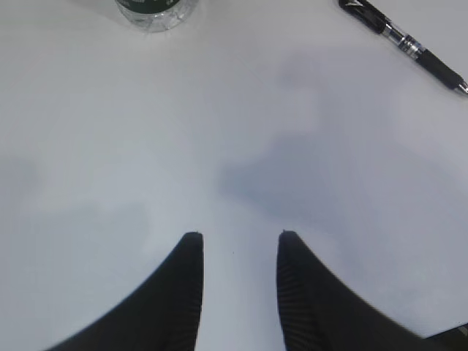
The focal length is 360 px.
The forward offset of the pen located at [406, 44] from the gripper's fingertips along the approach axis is 209 millimeters.
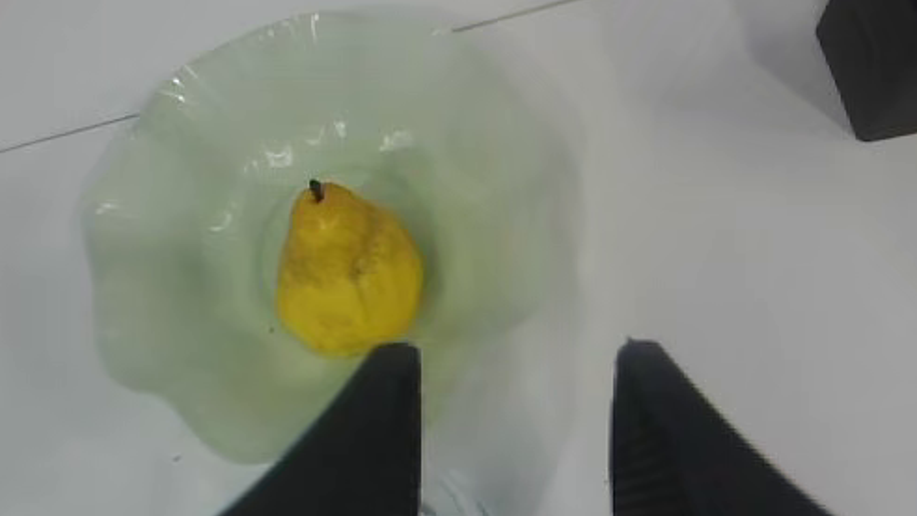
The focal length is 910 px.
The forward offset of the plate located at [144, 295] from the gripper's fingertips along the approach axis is 272 millimeters.
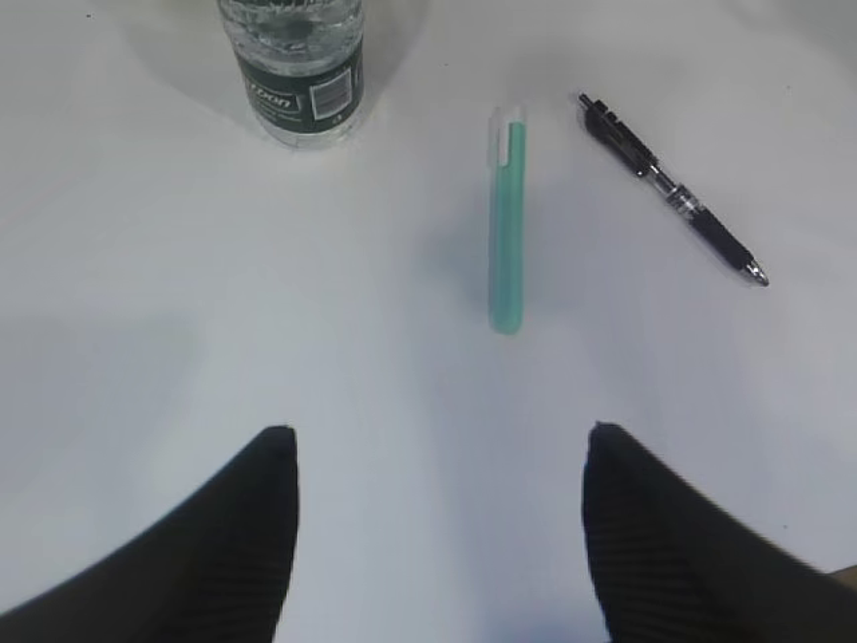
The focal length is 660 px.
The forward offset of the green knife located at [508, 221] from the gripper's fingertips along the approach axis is 246 millimeters.
